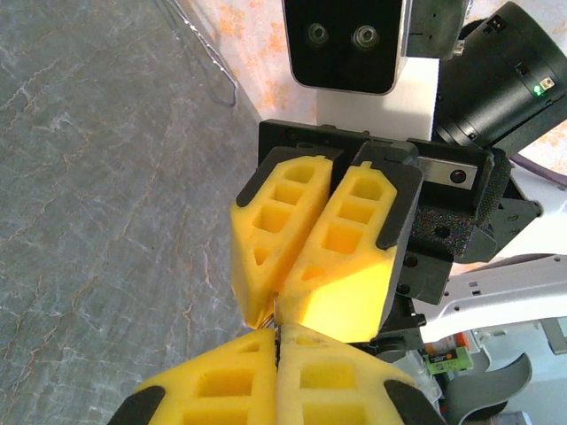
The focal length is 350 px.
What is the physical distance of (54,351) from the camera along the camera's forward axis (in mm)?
213

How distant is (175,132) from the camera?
0.404 metres

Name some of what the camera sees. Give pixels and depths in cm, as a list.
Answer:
- key (267, 320): 9.7 cm

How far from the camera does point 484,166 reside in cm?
13.5

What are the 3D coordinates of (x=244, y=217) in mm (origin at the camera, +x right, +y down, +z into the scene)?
(-11, 1, 113)

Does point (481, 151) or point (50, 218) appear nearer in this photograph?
point (481, 151)

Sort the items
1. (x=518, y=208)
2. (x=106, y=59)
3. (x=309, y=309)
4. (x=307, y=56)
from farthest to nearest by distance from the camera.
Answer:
1. (x=106, y=59)
2. (x=518, y=208)
3. (x=307, y=56)
4. (x=309, y=309)

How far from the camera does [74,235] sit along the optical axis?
25.3 cm

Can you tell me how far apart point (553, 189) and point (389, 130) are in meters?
0.192

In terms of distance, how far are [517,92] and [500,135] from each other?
2.4cm

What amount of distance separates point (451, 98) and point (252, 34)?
507 millimetres

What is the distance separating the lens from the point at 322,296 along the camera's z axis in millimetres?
93

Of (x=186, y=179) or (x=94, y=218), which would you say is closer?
(x=94, y=218)

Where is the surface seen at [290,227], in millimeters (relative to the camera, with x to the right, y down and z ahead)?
(3, 4, 108)

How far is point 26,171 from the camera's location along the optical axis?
0.791 ft

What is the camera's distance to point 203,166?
42.1 cm

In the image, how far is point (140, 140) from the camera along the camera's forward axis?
348 millimetres

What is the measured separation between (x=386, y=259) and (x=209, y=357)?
0.173ft
